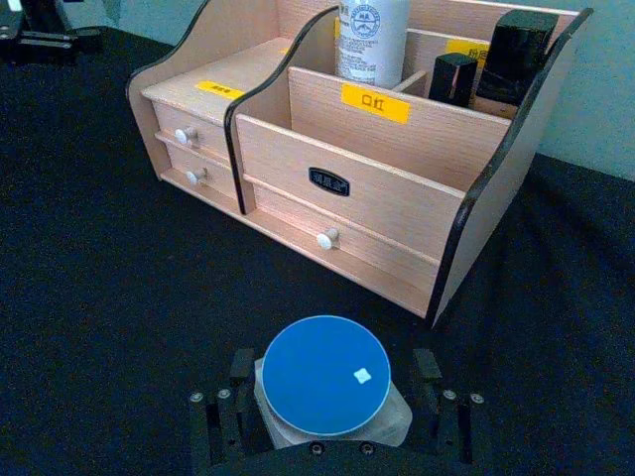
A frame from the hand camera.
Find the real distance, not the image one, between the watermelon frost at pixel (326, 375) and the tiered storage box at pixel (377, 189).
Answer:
0.107m.
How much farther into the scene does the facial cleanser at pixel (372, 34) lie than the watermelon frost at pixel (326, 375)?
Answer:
0.080m.
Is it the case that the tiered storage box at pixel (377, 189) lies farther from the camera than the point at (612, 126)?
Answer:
No.
